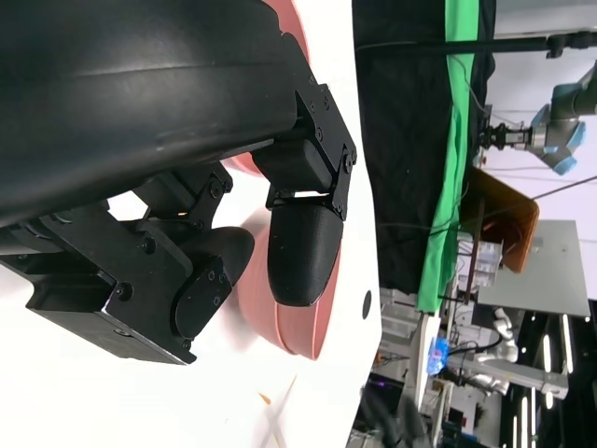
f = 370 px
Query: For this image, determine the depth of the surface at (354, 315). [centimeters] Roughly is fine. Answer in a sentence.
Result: Seen from the camera, the surface at (354, 315) lies at a depth of 65 cm.
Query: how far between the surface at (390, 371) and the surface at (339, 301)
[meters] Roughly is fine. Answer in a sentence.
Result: The direct distance between the surface at (390, 371) and the surface at (339, 301) works out to 2.90 m.
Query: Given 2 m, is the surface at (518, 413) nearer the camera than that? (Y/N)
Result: N
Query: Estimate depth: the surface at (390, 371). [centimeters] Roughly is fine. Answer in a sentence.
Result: Seen from the camera, the surface at (390, 371) lies at a depth of 314 cm.
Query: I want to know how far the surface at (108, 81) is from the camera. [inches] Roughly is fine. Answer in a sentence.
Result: From where the picture was taken, the surface at (108, 81) is about 2 in away.
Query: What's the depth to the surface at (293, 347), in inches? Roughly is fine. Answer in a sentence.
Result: Measured from the camera, the surface at (293, 347) is 11 in away.
